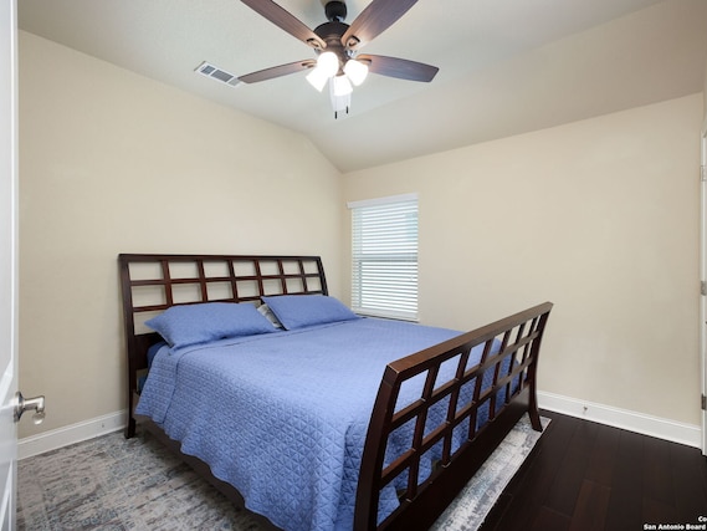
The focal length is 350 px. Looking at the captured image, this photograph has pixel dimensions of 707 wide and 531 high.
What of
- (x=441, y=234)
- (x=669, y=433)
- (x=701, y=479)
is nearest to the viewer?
(x=701, y=479)

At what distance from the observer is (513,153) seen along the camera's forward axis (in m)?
3.14

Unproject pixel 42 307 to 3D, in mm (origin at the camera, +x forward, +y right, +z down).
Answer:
(2291, -2049, 279)

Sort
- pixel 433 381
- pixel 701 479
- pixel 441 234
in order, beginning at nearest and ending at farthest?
pixel 433 381
pixel 701 479
pixel 441 234

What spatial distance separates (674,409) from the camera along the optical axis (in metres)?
2.45

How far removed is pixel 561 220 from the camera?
2908 mm

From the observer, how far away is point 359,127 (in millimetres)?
3633

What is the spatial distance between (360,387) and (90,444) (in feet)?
7.02

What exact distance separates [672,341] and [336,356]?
7.82 feet

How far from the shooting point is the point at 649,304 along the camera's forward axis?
8.35ft

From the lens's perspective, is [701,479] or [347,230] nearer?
[701,479]

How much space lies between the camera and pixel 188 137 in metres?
3.01

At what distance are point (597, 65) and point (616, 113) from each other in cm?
49

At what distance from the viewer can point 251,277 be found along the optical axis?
340 cm

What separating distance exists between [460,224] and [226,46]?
97.2 inches

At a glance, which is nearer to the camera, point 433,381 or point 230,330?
point 433,381

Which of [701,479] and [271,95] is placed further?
[271,95]

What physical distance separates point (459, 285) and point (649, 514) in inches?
81.5

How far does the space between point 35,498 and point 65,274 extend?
1320 millimetres

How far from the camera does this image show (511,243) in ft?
10.4

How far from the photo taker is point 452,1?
6.33ft

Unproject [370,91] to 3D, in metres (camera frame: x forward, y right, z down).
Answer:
(2.97, 0.15, -1.49)

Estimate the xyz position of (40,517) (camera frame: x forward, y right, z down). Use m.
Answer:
(1.72, -1.55, 1.25)
